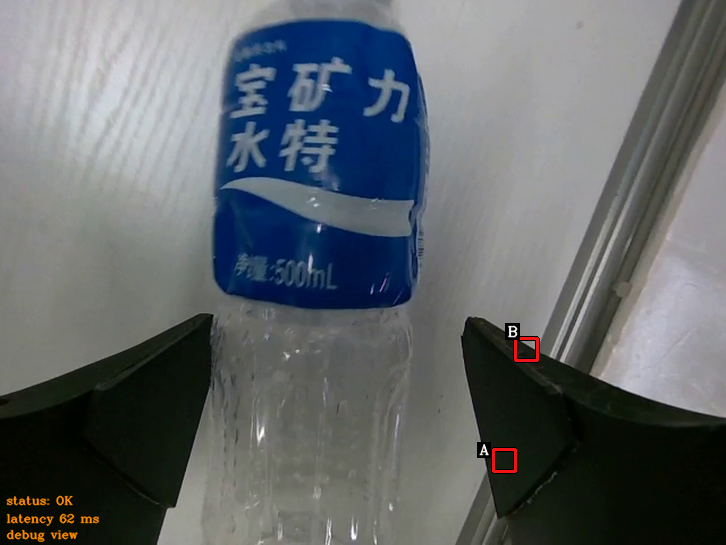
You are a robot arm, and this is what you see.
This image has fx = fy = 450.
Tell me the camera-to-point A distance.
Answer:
Approximately 109mm.
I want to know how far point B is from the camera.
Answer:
Approximately 111mm.
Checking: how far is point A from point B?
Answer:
Approximately 28mm.
